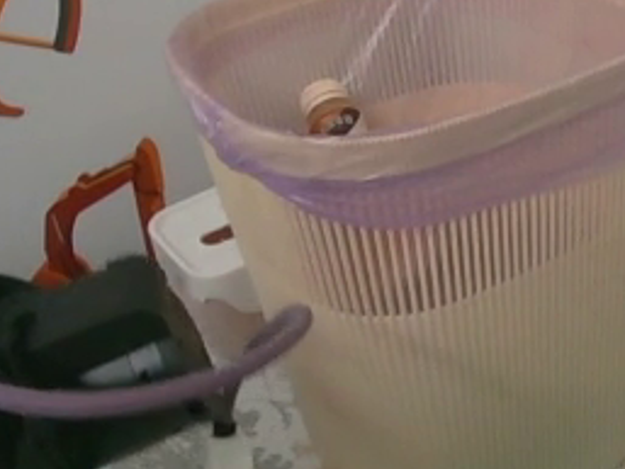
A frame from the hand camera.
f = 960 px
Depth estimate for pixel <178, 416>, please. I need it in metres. Roughly 0.374 metres.
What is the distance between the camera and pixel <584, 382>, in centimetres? Roughly 53.6 centimetres.
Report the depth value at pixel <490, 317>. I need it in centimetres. Roughly 47.5 centimetres.
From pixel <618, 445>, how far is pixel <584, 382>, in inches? Roughly 3.4 inches.
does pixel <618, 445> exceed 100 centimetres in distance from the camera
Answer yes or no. No.
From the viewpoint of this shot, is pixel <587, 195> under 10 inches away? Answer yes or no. No.
